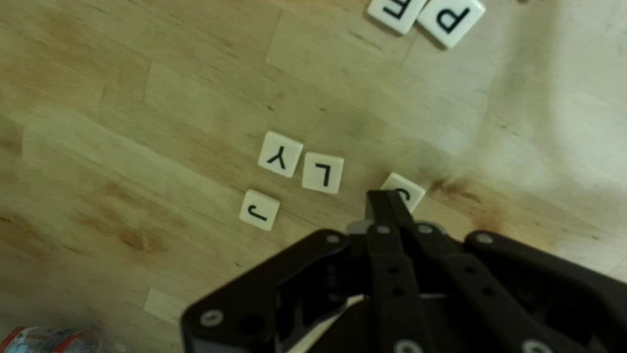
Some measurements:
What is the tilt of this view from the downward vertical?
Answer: 25°.
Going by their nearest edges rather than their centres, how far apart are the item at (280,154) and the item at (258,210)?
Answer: 1.5 centimeters.
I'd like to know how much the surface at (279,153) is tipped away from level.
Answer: 1°.
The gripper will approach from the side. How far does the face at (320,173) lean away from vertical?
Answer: 89°.
